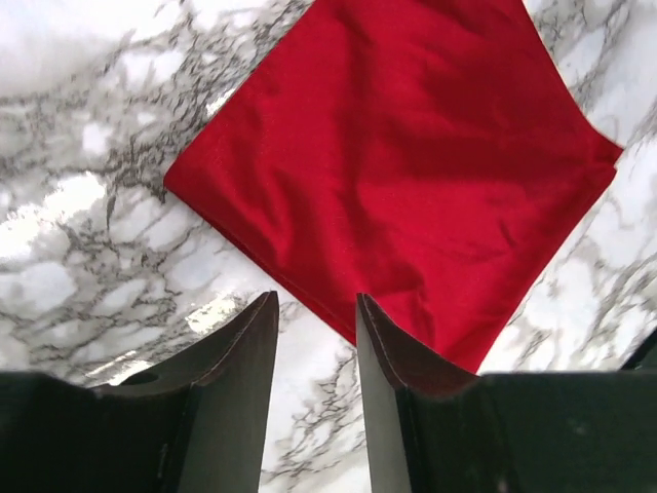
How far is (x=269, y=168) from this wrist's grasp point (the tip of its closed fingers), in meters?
0.085

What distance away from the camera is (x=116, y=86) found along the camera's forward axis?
0.177m

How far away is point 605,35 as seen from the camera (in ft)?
1.006

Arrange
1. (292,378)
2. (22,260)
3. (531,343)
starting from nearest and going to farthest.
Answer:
(22,260), (292,378), (531,343)

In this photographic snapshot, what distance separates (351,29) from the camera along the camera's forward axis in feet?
0.705

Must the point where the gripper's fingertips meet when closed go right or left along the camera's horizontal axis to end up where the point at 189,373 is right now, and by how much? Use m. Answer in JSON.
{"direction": "left", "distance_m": 0.020}

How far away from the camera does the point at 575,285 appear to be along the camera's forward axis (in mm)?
343

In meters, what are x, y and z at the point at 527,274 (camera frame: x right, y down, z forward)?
(0.150, 0.018, 0.307)

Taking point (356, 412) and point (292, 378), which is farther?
point (356, 412)

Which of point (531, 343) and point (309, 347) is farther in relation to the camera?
point (531, 343)

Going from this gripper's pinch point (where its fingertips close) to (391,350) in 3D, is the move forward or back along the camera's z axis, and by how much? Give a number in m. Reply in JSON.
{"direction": "back", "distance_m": 0.060}

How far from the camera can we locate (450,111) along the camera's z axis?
0.825ft

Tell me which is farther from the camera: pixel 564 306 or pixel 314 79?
pixel 564 306

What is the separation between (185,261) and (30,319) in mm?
70

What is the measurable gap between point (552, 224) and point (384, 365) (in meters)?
0.285

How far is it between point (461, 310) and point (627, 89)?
0.237 meters

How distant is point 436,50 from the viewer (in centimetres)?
24.1

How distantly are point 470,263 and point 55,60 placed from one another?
10.14 inches

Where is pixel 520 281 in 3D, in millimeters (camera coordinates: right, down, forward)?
(145, 23, 306)

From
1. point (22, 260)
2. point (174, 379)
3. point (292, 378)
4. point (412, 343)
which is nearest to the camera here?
point (174, 379)

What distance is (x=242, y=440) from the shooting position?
9.1cm

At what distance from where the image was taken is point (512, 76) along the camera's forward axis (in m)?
0.270

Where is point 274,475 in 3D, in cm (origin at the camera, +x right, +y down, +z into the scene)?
(-3.5, 13.7, 24.5)

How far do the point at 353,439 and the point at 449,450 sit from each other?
249mm

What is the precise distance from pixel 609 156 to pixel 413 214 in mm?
189

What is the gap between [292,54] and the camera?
0.203m

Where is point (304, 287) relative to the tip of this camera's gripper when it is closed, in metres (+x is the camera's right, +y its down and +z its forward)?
(-0.009, 0.001, 0.078)
